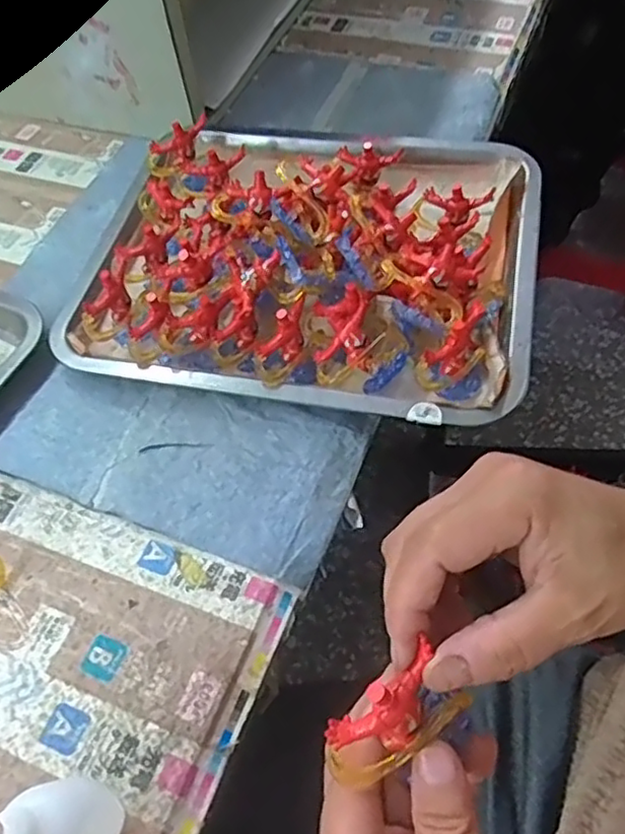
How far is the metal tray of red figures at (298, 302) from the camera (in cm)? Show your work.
Opposite edges: (56, 321), (531, 359)
Actual span ≈ 33.1 cm
Apparent span = sqrt((531 - 56)^2 + (359 - 321)^2) = 477 px
Focal length ≈ 650 px
Depth = focal length * actual span / apparent span = 650 * 33.1 / 477 = 45.1 cm
